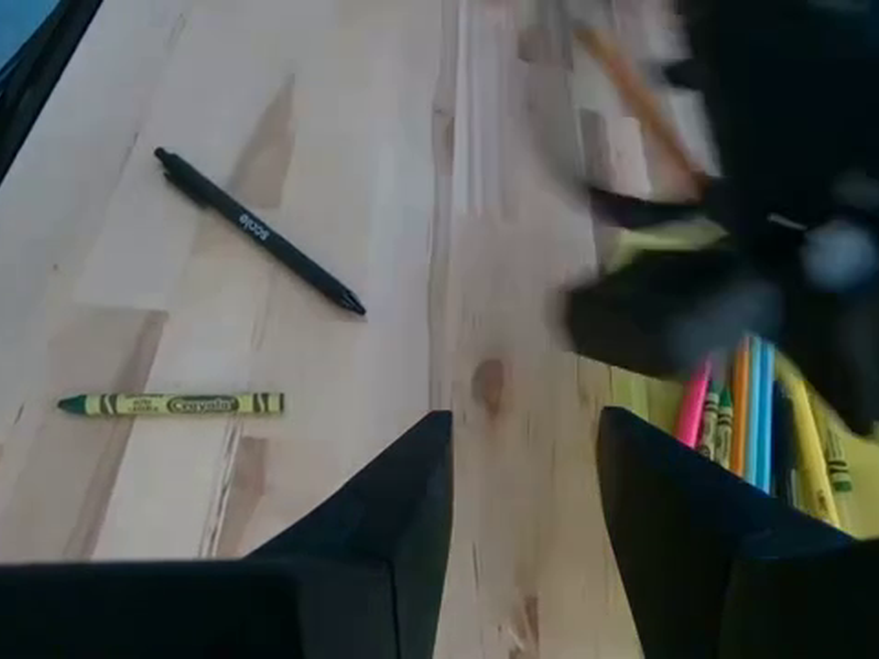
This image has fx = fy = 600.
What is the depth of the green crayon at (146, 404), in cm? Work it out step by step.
Real size ≈ 9.2 cm
Opposite edges: (57, 404), (284, 404)
Apparent size = 284 - 57 = 227 px
Distance from the camera = focal length · real size / apparent size = 600 · 9.2 / 227 = 24.3 cm
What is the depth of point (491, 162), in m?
0.374
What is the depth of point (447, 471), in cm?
8.8
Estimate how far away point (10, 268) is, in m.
0.273
